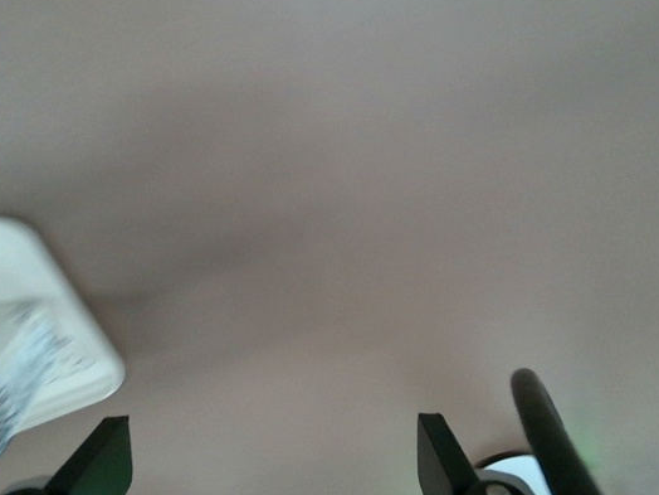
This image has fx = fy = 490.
Q: Can you measure the spot at [501, 106] to the spot at [342, 155] in centimeters? Reply in plain English.
A: The actual distance between the spot at [501, 106] and the spot at [342, 155] is close to 15.2 cm.
Q: the depth at the spot at [145, 204] in centimeters? Reply in plain English.
A: The camera's distance to the spot at [145, 204] comes out to 44.5 cm.
Q: how far the spot at [145, 204] from the spot at [110, 150]
In centimeters, please. Reply in plain English.
A: The distance of the spot at [145, 204] from the spot at [110, 150] is about 5.7 cm.
Q: depth of the spot at [501, 106]
In centimeters, please. Reply in plain English.
A: The camera's distance to the spot at [501, 106] comes out to 45.3 cm.
Q: Using depth, how far is the spot at [372, 110] from the spot at [276, 315] in centimeters? Reply in plain English.
A: The direct distance between the spot at [372, 110] and the spot at [276, 315] works out to 23.1 cm.
Q: Report the depth value at the spot at [276, 315]. In centimeters, please. Reply in plain English.
A: The spot at [276, 315] sits 51.6 cm from the camera.
Q: Are the camera and the spot at [452, 106] more than 64 cm apart? (yes/no)
A: no
Q: I want to know how far the spot at [372, 110] is from the camera. In centimeters, please. Reply in plain English.
A: The spot at [372, 110] is at a depth of 43.8 cm.
